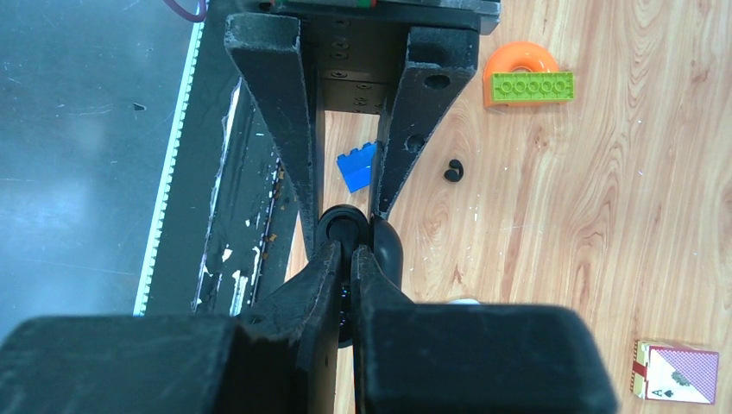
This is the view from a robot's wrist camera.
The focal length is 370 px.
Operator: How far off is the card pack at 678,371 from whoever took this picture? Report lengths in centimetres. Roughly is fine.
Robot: 44 centimetres
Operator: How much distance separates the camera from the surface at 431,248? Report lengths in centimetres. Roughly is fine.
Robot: 45 centimetres
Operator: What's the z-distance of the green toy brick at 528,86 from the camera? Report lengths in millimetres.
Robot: 421 millimetres
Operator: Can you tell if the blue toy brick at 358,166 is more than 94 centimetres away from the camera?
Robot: No
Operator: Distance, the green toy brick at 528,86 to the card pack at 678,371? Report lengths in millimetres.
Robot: 388 millimetres
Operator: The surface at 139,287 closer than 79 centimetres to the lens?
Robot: Yes
